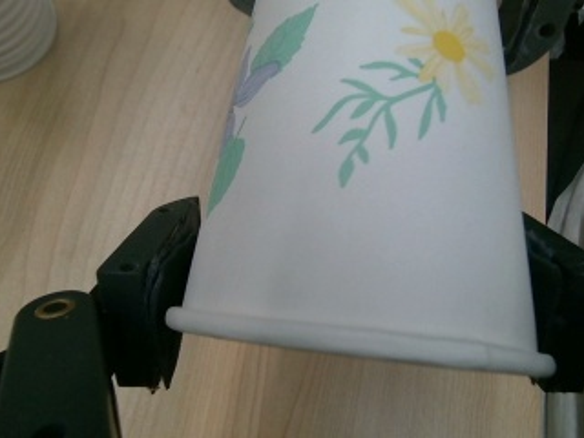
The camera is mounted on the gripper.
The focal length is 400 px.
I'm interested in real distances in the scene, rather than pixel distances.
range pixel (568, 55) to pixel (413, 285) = 347 mm
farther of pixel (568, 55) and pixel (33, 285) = pixel (568, 55)
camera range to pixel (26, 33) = 187 mm
